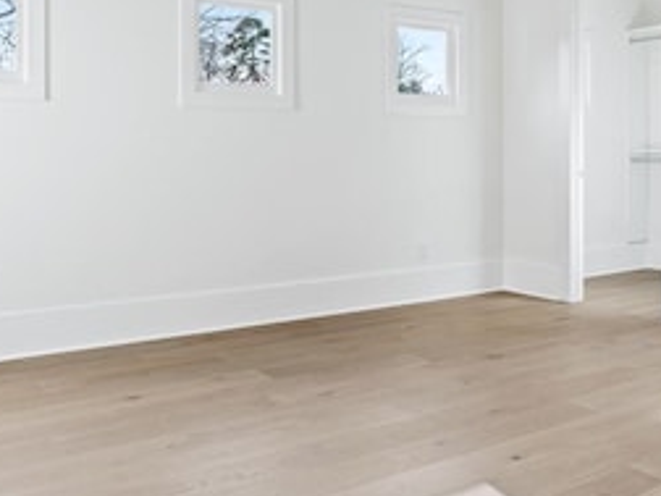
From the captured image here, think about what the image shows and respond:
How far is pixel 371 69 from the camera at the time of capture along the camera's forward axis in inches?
216

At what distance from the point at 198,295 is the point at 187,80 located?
138cm

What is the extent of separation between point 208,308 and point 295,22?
6.65 feet

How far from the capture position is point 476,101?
6.15 m

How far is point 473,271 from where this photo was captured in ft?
20.6

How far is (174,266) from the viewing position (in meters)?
4.77

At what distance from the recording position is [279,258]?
523 centimetres

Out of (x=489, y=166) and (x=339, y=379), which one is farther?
(x=489, y=166)

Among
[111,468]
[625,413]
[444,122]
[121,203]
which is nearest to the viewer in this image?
[111,468]

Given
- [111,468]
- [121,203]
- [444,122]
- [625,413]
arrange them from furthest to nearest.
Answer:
[444,122], [121,203], [625,413], [111,468]

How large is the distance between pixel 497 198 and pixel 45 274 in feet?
12.1

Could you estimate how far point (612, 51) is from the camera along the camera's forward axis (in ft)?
23.8

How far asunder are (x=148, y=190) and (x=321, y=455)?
2.24 metres

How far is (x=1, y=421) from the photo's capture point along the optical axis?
331 cm

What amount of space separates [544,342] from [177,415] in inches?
94.1

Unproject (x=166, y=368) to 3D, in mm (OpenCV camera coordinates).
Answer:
(-888, 627, 4117)

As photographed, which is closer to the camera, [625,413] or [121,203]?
[625,413]

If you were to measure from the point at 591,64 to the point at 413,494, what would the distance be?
5.55 m

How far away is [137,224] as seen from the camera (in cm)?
459

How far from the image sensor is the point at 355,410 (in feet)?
11.5

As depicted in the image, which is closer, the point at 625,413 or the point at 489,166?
the point at 625,413

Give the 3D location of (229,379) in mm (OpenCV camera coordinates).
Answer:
(-527, 652, 3960)

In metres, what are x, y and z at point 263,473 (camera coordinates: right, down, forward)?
(-0.25, 0.80, 2.85)
